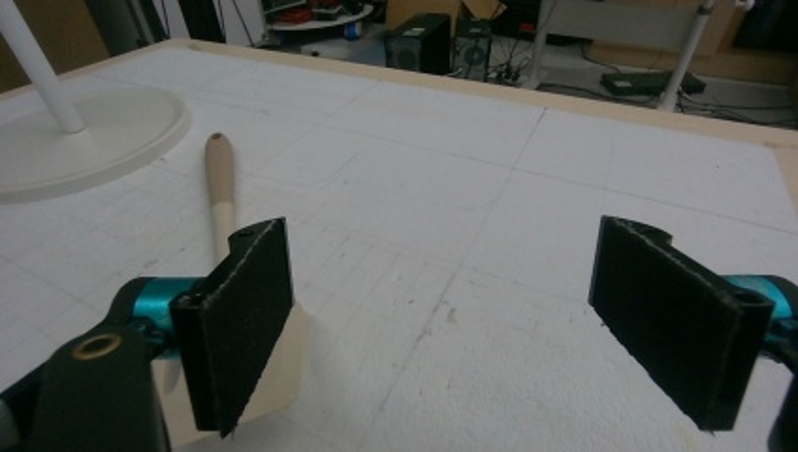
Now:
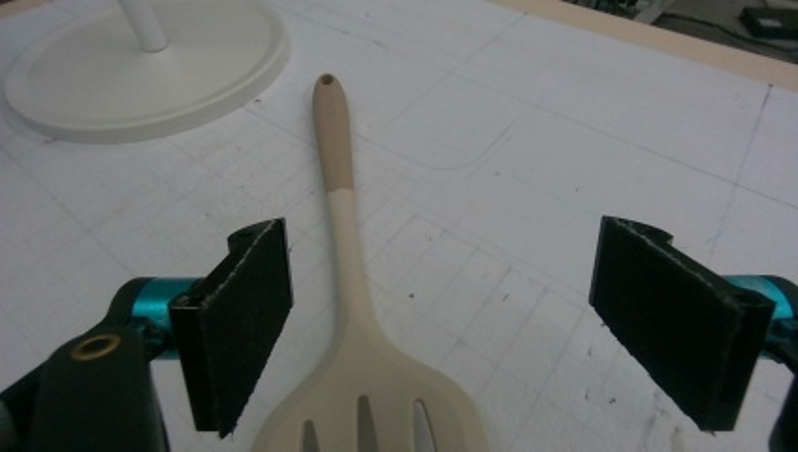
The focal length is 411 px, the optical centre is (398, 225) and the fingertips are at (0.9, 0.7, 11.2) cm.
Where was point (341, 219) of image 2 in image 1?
[220, 224]
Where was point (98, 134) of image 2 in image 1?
[21, 194]
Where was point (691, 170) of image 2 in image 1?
[485, 163]
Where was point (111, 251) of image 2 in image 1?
[31, 271]
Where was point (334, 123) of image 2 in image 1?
[219, 162]
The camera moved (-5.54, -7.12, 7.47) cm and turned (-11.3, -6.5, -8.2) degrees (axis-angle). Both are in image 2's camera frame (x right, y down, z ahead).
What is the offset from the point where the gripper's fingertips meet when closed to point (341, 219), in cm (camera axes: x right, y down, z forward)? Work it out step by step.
Same point in image 1: (220, 224)
Lens distortion: small
Corrected for the turn = (220, 224) rotated by (11.3, 6.5, 8.2) degrees = (277, 122)
Disparity in y = 122 − 219 = -97 px
Pixels from centre = 122 − 225 = -103 px
Depth = (focal length × move down − pixels from centre × move ahead) / disparity = (411 × (-7.12) − (-103) × 7.47) / (-97) = (-2926.32 − (-769.41)) / (-97) = -2156.91 / (-97) = 22.2 cm
Right of the camera = (x − centre x) × depth / focal length = (341 − 398) × 22.2 / 411 = -3.1 cm
Down from the camera = (y − centre y) × depth / focal length = (219 − 225) × 22.2 / 411 = -0.3 cm
Offset = (right, down, depth) − fingertips = (-3.1, -0.3, 22.2) − (0.9, 0.7, 11.2) = (-4.0, -1.0, 11.0) cm
Between the fingers? no
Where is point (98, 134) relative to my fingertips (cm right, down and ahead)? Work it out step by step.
Same point in image 1: (21, 194)
Lens distortion: small
Corrected for the turn = (21, 194) rotated by (11.3, 6.5, 8.2) degrees = (98, 68)
Disparity in y = 68 − 134 = -66 px
Pixels from centre = 68 − 225 = -157 px
Depth = (focal length × move down − pixels from centre × move ahead) / disparity = (411 × (-7.12) − (-157) × 7.47) / (-66) = (-2926.32 − (-1172.79)) / (-66) = -1753.53 / (-66) = 26.6 cm
Right of the camera ≈ -19.6 cm
Down from the camera ≈ -6.0 cm
Offset = (right, down, depth) − fingertips = (-19.6, -6.0, 26.6) − (0.9, 0.7, 11.2) = (-20.5, -6.7, 15.4) cm
Between the fingers? no
